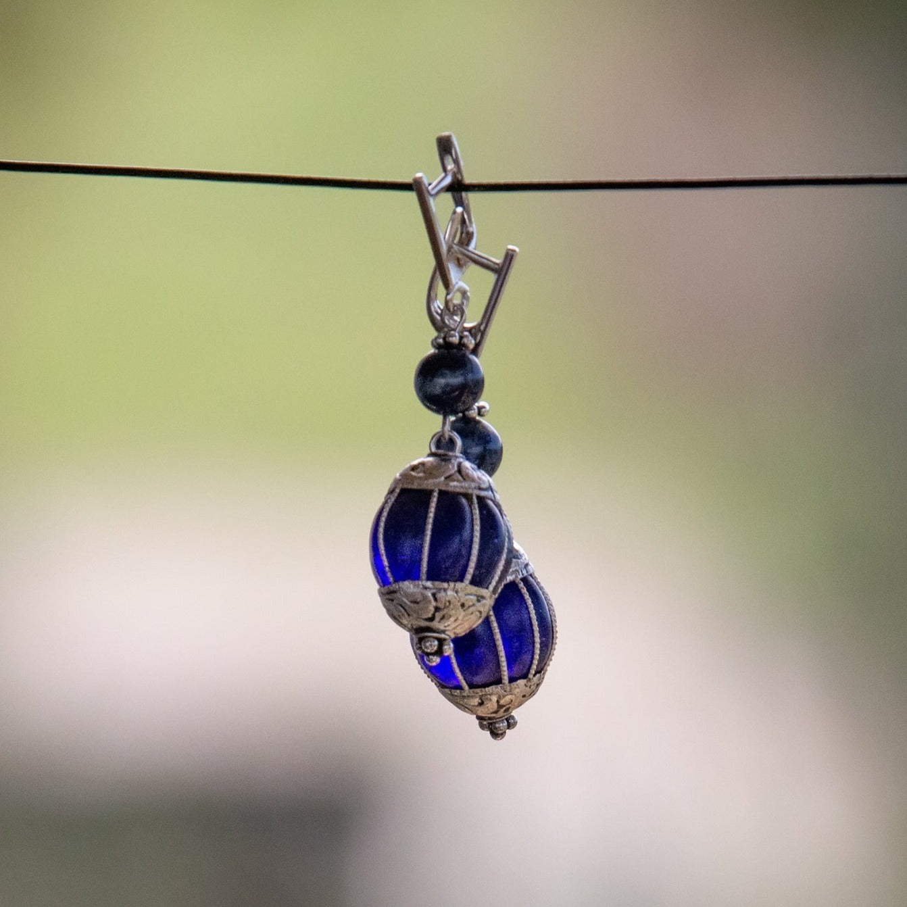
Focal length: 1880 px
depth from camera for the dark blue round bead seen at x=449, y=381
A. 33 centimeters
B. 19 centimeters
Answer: B.
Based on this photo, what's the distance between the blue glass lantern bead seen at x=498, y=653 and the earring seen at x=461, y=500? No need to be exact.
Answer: 2 centimeters
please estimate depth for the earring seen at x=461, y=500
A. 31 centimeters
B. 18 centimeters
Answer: B.
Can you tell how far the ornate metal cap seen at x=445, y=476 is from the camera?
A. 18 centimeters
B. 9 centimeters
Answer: A.
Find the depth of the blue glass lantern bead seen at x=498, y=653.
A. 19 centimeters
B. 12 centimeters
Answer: A.
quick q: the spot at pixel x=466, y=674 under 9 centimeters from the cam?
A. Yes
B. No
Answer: B.
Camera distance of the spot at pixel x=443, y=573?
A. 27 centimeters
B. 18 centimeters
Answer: B.
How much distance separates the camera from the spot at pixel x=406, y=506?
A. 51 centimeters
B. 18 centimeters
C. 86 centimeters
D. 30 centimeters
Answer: B.
